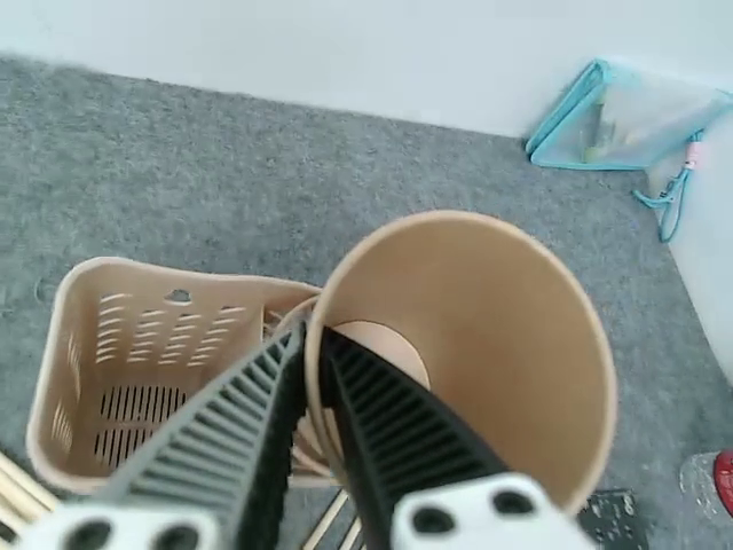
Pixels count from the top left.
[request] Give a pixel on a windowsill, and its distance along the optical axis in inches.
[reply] I don't see a windowsill.
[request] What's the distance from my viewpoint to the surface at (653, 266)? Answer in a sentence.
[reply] The image puts the surface at (653, 266) at a depth of 23.1 inches.
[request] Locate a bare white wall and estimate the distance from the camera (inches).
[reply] (344, 46), 17.0 inches
